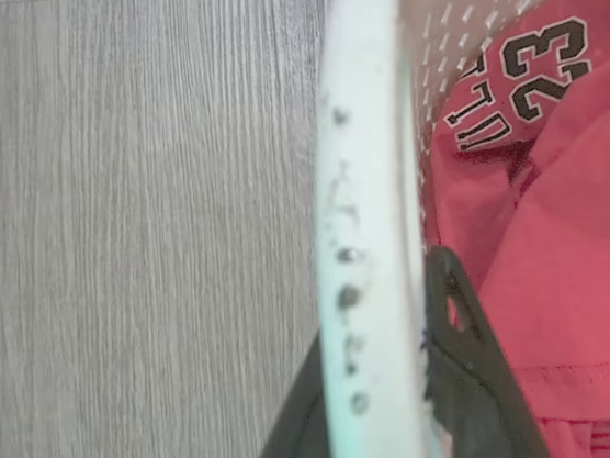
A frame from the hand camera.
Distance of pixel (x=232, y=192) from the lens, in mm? 303 millimetres.
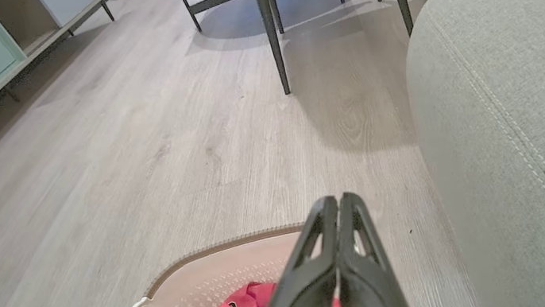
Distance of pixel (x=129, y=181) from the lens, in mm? 1113 millimetres.
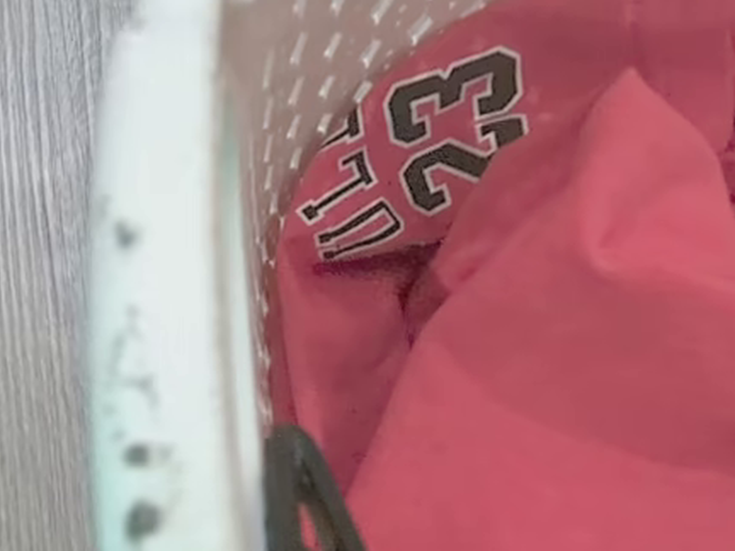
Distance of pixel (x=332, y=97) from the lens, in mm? 171 millimetres.
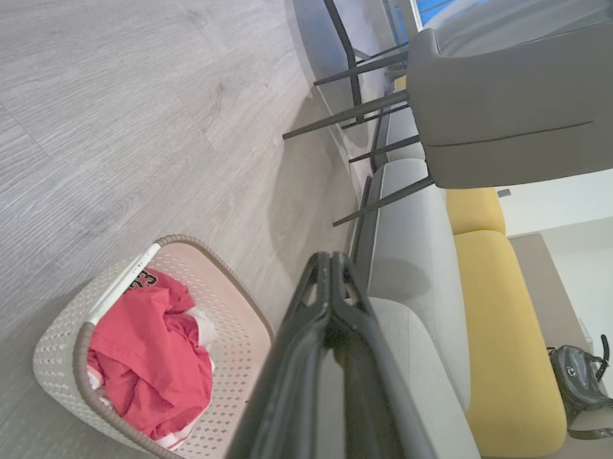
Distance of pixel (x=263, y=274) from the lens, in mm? 840 millimetres.
